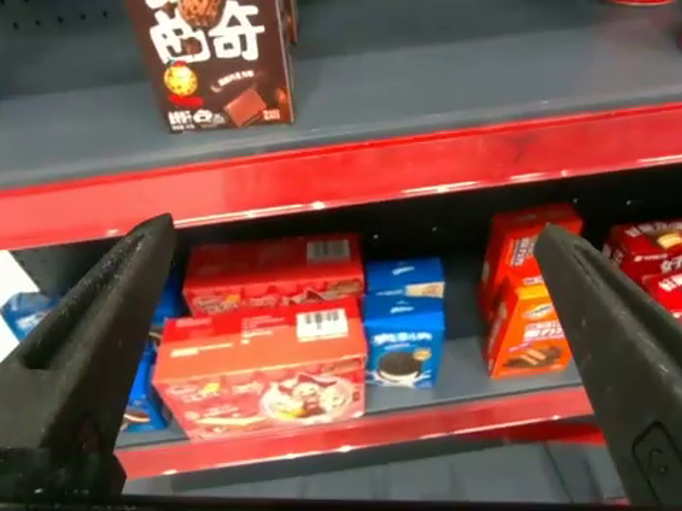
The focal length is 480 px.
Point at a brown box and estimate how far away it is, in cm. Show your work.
Position in the image: (212, 41)
Edges: (146, 66), (288, 60)
Apparent span = √((288 - 146)² + (66 - 60)²) = 142 px
Physical span ≈ 8.8 cm
Distance from the camera = focal length · physical span / apparent span = 480 · 8.8 / 142 = 29.7 cm
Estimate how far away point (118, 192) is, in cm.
31.3
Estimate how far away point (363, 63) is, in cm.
38.8
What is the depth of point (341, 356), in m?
0.512
